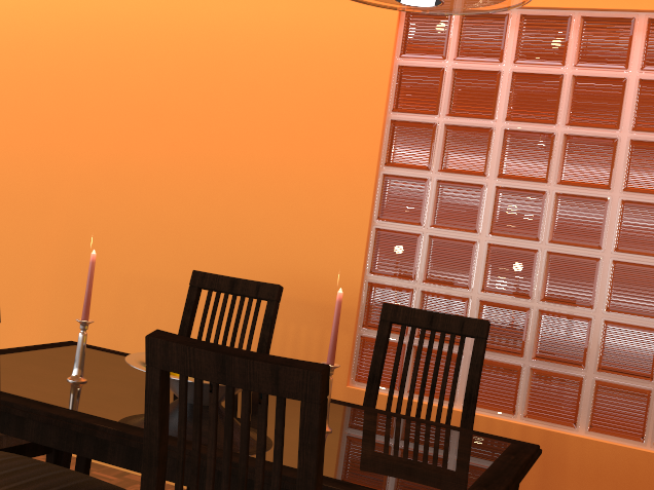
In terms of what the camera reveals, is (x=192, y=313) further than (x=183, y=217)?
No

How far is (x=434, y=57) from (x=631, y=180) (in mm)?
705

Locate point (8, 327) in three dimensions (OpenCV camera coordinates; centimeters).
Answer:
(-123, 32, 345)

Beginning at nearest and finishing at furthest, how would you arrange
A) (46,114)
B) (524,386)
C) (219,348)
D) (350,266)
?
(219,348), (524,386), (350,266), (46,114)

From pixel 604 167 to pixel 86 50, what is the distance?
6.18 feet

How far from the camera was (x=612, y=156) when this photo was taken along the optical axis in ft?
8.92

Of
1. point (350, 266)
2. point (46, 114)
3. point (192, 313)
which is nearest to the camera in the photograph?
point (192, 313)

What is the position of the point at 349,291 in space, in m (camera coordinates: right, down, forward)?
(0.07, 0.15, 2.97)

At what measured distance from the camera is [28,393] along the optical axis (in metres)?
1.77

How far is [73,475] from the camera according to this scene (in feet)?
5.97

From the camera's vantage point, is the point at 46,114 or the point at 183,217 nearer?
the point at 183,217

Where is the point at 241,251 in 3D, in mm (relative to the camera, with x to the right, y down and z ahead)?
(-295, 21, 3111)

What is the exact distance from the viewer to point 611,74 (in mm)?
2719

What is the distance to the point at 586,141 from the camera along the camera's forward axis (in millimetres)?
2747

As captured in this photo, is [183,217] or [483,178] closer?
[483,178]

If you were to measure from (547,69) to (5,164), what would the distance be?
2043 mm

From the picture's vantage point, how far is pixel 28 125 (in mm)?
3441

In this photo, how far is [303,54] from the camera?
3.05 m

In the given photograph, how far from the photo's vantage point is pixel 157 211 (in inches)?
127

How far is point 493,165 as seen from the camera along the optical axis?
2.84 metres

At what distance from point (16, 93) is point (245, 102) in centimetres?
99

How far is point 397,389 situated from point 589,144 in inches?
37.4

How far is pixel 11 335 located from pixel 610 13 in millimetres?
2394
